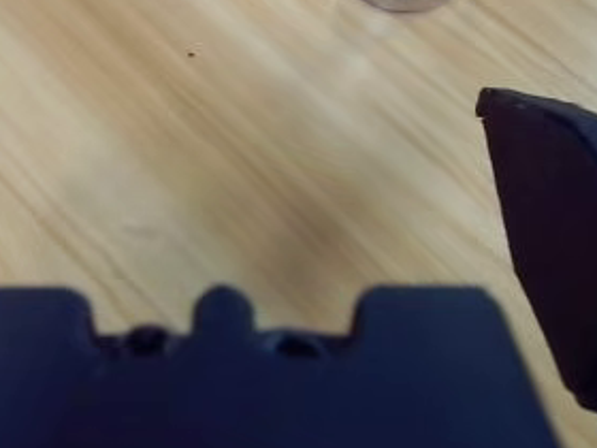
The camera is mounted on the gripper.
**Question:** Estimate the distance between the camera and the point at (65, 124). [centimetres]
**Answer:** It's 28.4 centimeters away.

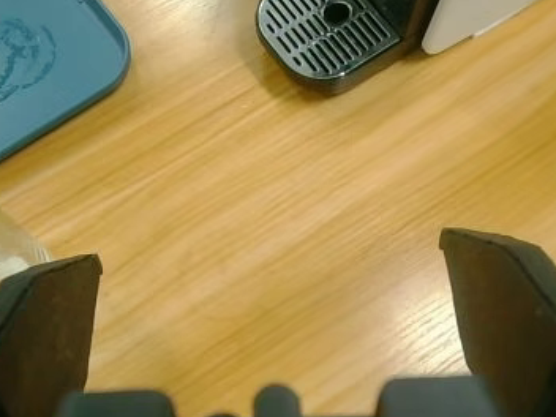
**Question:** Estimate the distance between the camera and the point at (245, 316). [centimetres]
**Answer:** It's 28.7 centimeters away.

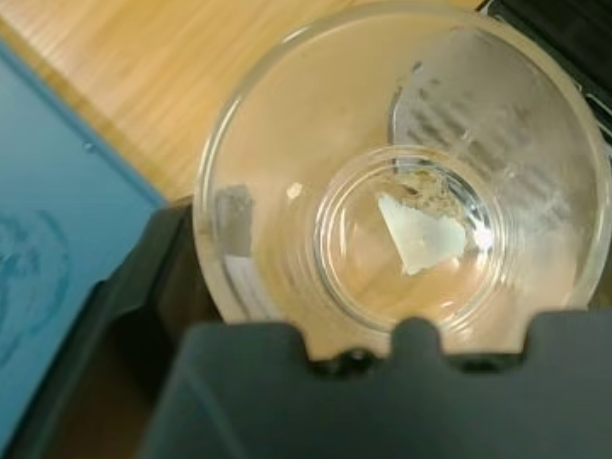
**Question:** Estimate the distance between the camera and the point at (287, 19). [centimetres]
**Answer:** It's 23.0 centimeters away.

